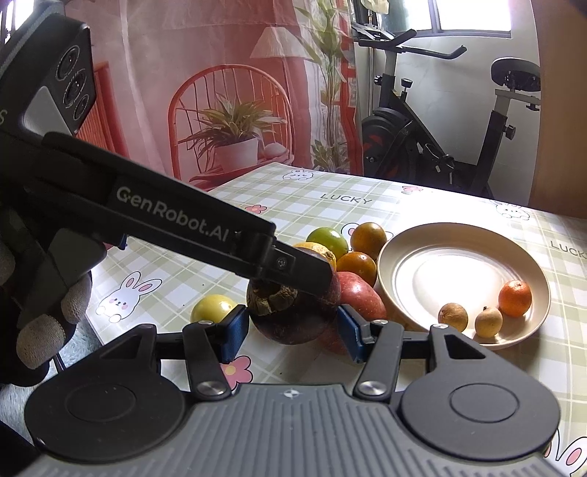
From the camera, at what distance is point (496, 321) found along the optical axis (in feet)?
0.568

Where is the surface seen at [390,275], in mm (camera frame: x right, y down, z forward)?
(102, 34, 267)

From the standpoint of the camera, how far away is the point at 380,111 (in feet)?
3.824

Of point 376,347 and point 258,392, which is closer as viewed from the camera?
point 258,392

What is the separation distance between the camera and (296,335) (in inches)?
5.08

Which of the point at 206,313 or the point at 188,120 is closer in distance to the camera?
the point at 206,313

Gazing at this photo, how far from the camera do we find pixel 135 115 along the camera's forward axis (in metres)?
0.575

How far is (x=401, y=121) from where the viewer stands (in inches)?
42.82

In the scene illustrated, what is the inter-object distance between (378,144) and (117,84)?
1162 millimetres

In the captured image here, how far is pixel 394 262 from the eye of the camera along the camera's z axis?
0.929ft

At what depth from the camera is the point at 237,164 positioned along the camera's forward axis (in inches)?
31.20

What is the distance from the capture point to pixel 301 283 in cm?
11.0

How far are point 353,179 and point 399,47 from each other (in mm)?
877

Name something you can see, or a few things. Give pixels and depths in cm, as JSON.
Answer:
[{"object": "small yellow fruit", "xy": [212, 307], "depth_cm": 21.5}, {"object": "mangosteen", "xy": [293, 315], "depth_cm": 12.4}]

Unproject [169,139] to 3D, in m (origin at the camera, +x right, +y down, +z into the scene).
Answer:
(-0.330, -0.281, 0.663)

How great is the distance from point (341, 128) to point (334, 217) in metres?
0.880

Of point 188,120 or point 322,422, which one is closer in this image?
point 322,422

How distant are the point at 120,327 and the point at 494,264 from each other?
44.1cm
